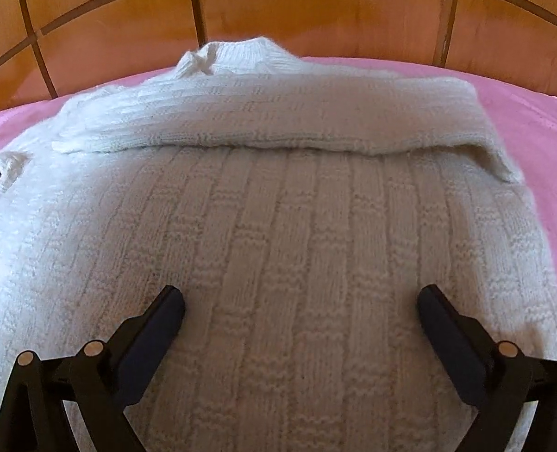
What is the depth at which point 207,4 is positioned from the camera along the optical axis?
1.072 feet

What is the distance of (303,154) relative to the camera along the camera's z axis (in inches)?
6.45

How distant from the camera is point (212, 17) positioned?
34.4 cm

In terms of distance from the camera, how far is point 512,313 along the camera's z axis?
9.3cm

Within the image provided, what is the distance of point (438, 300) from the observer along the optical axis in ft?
0.298

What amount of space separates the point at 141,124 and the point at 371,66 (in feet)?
0.987

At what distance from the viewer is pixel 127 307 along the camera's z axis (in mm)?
113

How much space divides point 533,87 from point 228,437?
66.3 cm

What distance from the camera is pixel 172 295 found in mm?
106

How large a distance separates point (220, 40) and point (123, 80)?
6.93 inches

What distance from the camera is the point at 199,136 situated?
0.175 meters

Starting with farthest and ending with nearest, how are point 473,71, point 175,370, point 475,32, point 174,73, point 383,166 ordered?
point 473,71, point 475,32, point 174,73, point 383,166, point 175,370

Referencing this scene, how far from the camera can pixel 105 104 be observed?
0.775ft

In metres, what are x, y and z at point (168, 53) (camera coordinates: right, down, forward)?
(-0.188, -0.280, 0.391)

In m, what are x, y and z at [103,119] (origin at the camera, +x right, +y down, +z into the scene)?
(-0.164, -0.095, 0.217)

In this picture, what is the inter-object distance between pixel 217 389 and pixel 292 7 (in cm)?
44.4

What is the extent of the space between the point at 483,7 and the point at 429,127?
14.65 inches

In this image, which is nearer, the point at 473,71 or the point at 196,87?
the point at 196,87

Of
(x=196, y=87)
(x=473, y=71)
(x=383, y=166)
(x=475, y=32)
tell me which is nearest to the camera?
(x=383, y=166)

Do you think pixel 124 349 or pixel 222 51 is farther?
pixel 222 51

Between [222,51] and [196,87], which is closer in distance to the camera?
[196,87]

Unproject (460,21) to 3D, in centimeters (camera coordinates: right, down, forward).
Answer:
(27.8, -31.9, 29.5)
